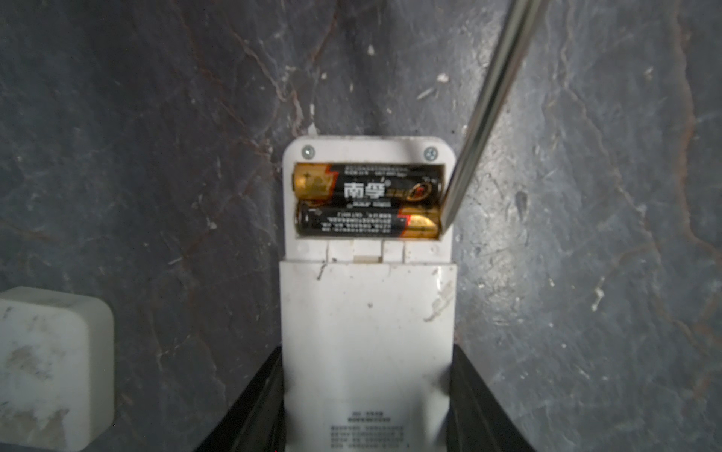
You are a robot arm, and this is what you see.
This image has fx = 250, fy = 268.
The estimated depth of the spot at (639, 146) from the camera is 3.4 inches.
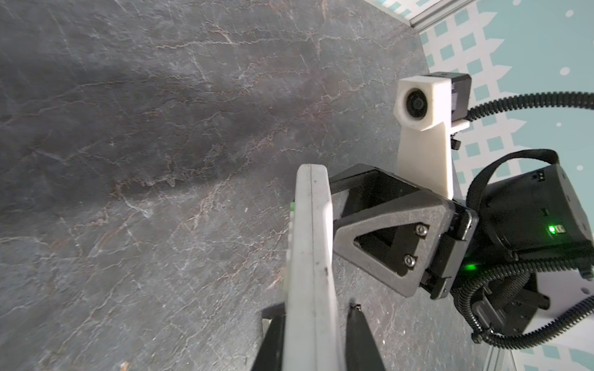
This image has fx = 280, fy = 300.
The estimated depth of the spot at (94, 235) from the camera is 6.8 inches.
